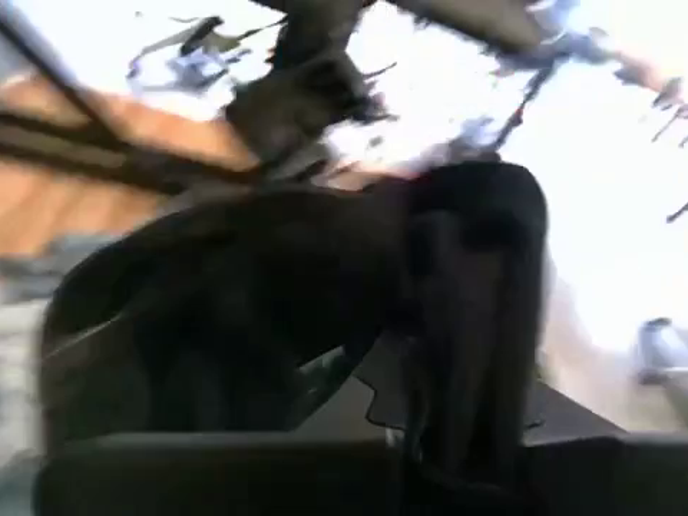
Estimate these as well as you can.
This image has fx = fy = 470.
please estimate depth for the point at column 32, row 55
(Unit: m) 0.512 m.
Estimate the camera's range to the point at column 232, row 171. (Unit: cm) 65.6 cm.
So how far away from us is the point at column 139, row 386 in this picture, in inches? 6.2 in.
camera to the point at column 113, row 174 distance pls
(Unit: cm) 59.6 cm.
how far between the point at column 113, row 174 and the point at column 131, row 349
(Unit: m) 0.505 m.
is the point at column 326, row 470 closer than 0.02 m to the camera No.
